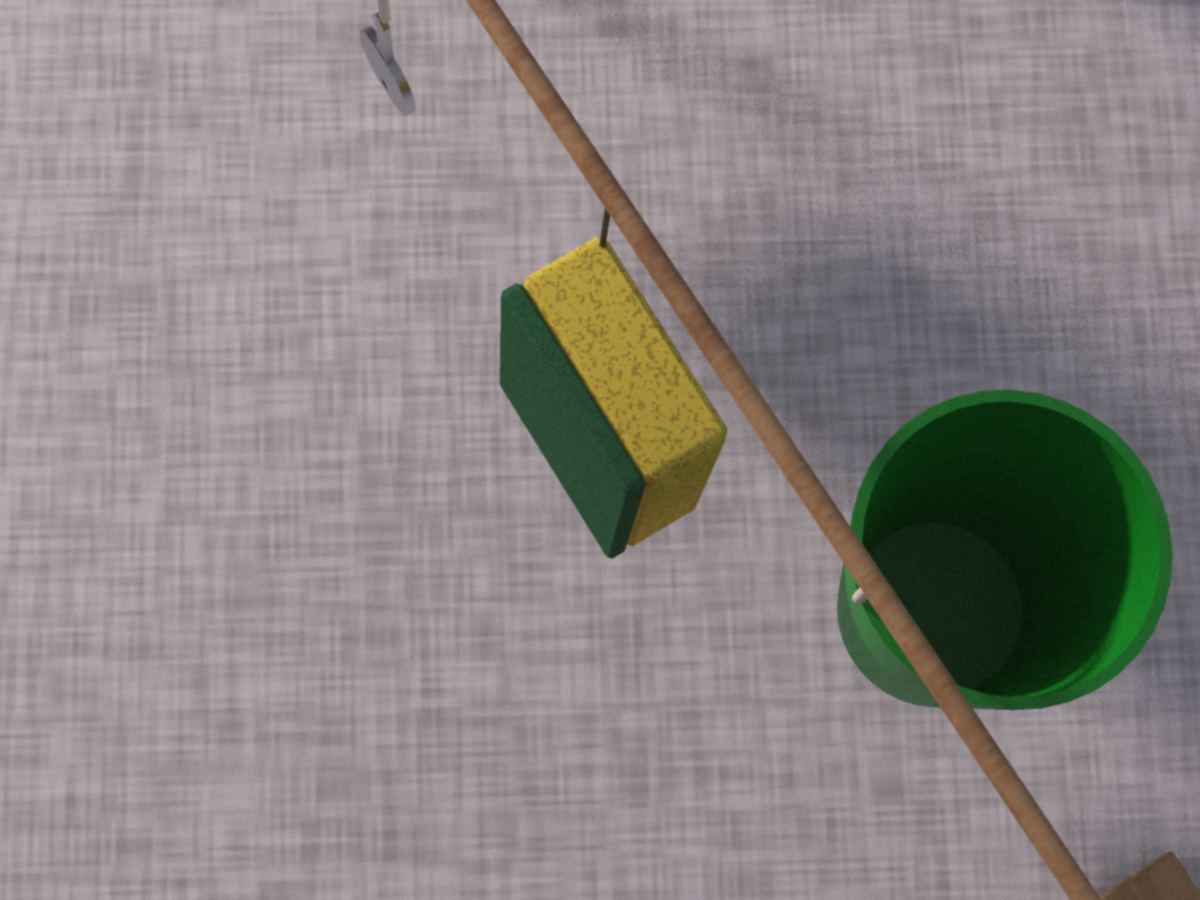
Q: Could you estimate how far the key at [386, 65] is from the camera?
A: About 70.4cm
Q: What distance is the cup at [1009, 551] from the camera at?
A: About 64.5cm
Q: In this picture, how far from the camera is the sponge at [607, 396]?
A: About 57.7cm
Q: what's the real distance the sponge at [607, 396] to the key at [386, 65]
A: About 17.6cm
